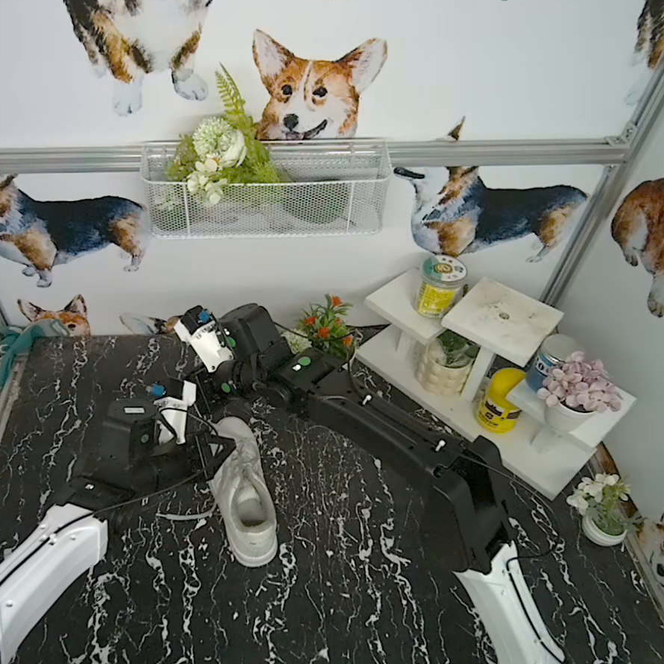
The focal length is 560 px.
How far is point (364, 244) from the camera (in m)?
1.117
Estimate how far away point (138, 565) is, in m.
0.914
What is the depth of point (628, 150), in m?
0.933
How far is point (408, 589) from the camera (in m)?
0.883
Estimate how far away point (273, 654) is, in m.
0.819
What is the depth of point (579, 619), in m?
0.852
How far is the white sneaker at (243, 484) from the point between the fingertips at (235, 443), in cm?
10.8
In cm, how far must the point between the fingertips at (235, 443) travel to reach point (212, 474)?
10.7
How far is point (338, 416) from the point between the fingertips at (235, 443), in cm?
22.5
